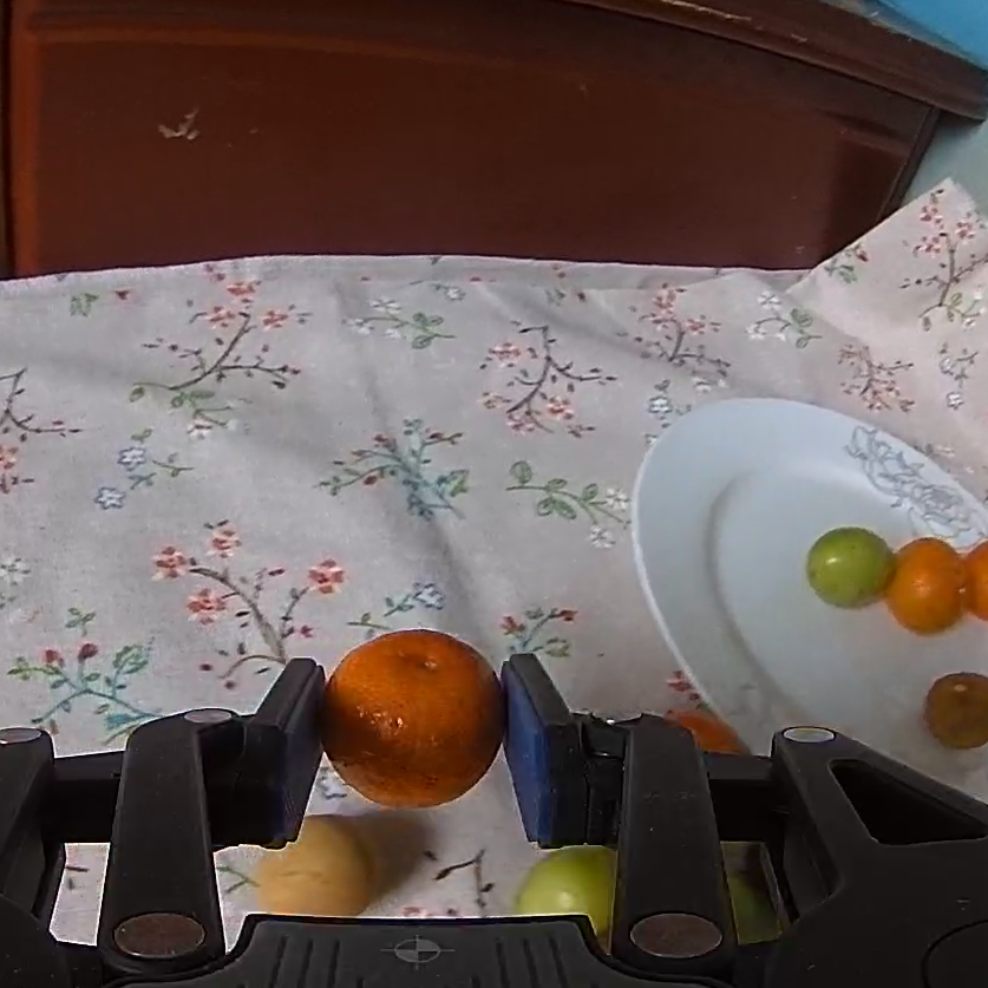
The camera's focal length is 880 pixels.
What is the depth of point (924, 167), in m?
0.424
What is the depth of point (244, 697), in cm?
22.6
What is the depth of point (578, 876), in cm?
17.9
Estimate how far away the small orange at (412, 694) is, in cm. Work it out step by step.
Real size ≈ 2.9 cm
Endpoints: (412, 629), (412, 806)
Size in the image = 806 − 629 = 177 px
Distance from the camera = focal length × real size / size in the image = 880 × 2.9 / 177 = 14.4 cm
